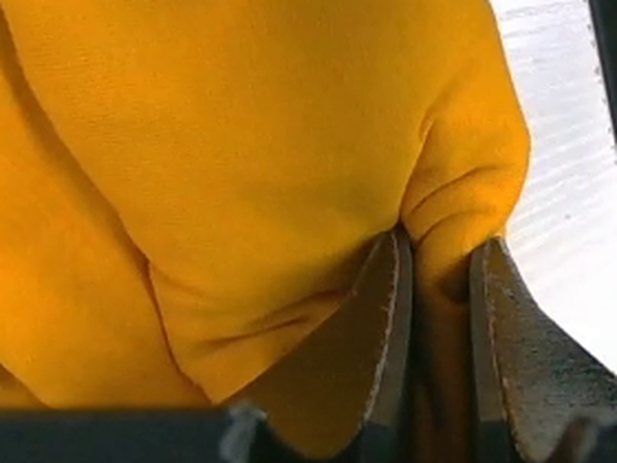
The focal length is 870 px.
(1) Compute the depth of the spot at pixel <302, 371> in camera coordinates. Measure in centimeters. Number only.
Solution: 9.1
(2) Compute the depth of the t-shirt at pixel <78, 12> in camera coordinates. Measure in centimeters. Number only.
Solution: 12.6
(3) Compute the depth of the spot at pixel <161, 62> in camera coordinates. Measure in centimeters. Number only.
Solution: 12.7
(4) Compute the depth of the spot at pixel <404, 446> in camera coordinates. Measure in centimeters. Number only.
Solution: 8.6
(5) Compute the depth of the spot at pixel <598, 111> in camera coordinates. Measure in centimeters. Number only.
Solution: 21.9
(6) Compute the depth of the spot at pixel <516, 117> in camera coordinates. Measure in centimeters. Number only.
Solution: 14.1
